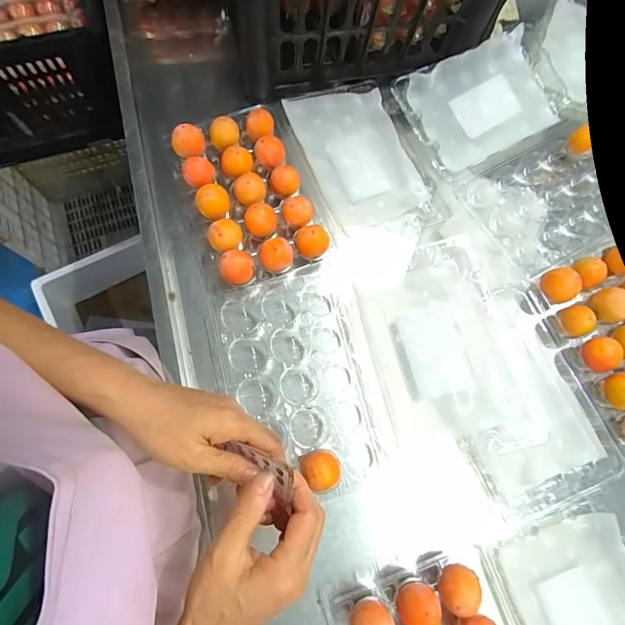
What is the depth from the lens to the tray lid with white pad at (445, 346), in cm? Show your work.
Opposite edges: (424, 247), (485, 454)
Actual size across the line of sight ≈ 24.4 cm
Apparent size = √((485 − 424)² + (454 − 247)²) = 216 px
Focal length ≈ 390 px
Depth = focal length × actual size ÷ apparent size = 390 × 24.4 ÷ 216 = 44.1 cm
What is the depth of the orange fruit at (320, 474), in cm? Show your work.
Opposite edges: (320, 449), (320, 493)
Actual size across the line of sight ≈ 4.6 cm
Apparent size = 493 − 449 = 44 px
Depth = focal length × actual size ÷ apparent size = 390 × 4.6 ÷ 44 = 40.8 cm
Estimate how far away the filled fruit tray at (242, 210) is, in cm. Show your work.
Opposite edges: (220, 115), (281, 273)
Actual size across the line of sight ≈ 21.2 cm
Apparent size = √((281 − 220)² + (273 − 115)²) = 169 px
Depth = focal length × actual size ÷ apparent size = 390 × 21.2 ÷ 169 = 48.9 cm
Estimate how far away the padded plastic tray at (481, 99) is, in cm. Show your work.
Opposite edges: (417, 128), (533, 75)
Actual size across the line of sight ≈ 17.7 cm
Apparent size = √((533 − 417)² + (128 − 75)²) = 128 px
Depth = focal length × actual size ÷ apparent size = 390 × 17.7 ÷ 128 = 53.9 cm
